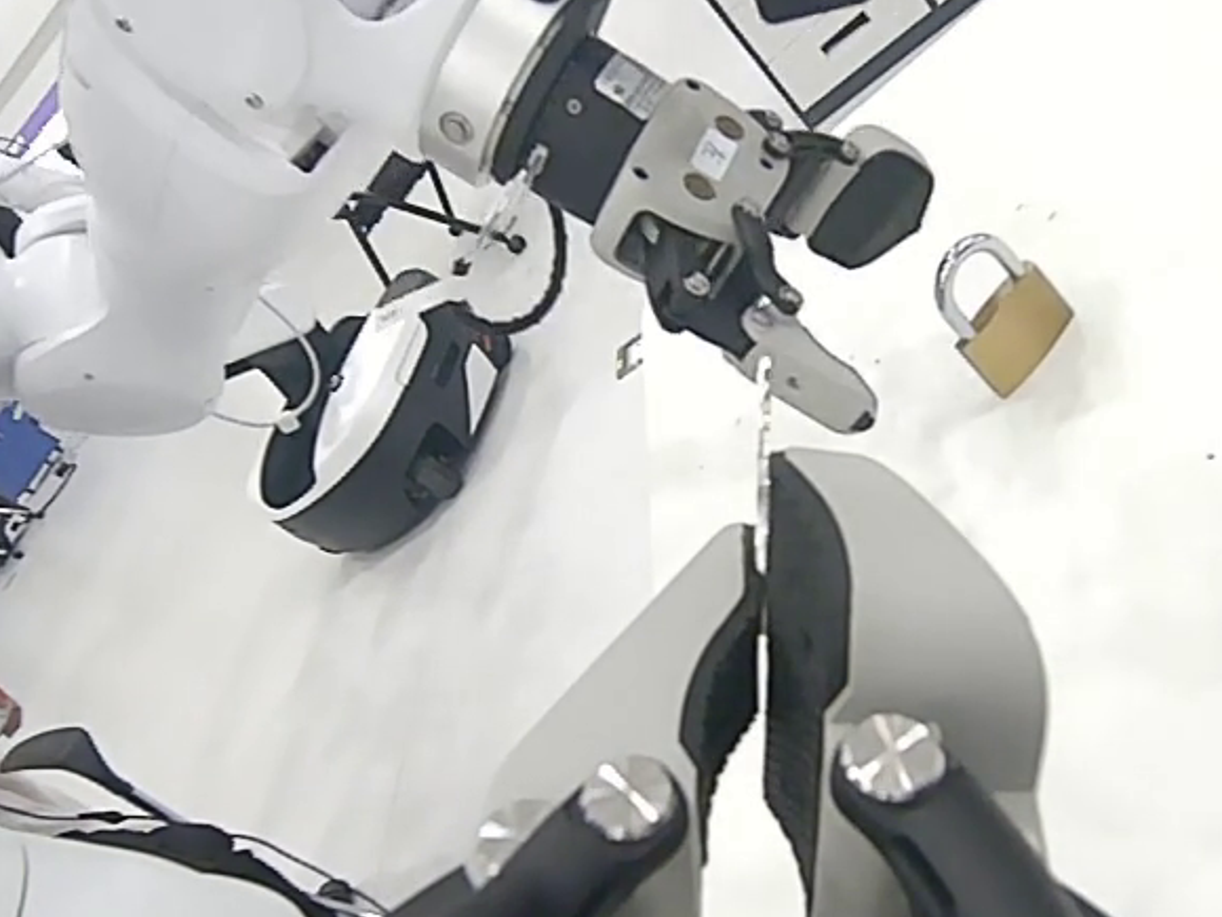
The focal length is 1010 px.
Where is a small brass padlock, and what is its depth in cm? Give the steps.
Location: (1018, 327)
Edge pixels: (958, 344), (1036, 266)
Size in the image = √((1036 - 958)² + (344 - 266)²) = 110 px
Actual size ≈ 4.1 cm
Distance = focal length · actual size / size in the image = 1010 · 4.1 / 110 = 37.6 cm
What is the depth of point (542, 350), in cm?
215.9
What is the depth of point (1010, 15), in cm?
56.6
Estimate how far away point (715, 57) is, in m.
2.453
